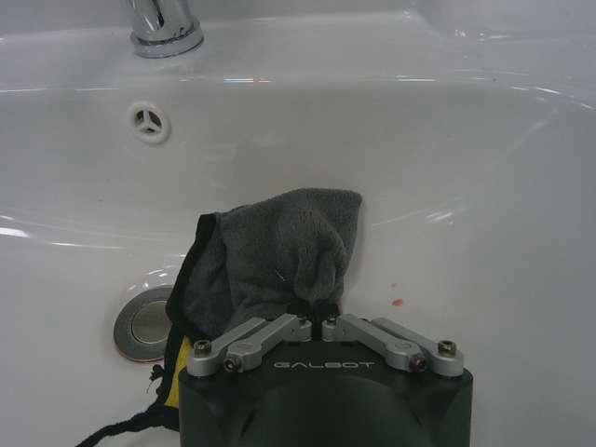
Point (74,239) lies at roughly 12.0 in from the camera.
The distance from the camera to point (315,85) is 8.7 in.
Measured from the camera, point (149,17) is 9.8 in away.
A straight line from point (74,239) to point (149,17) would be 7.3 in long.
The estimated depth of point (135,248) from the camera is 11.7 in.
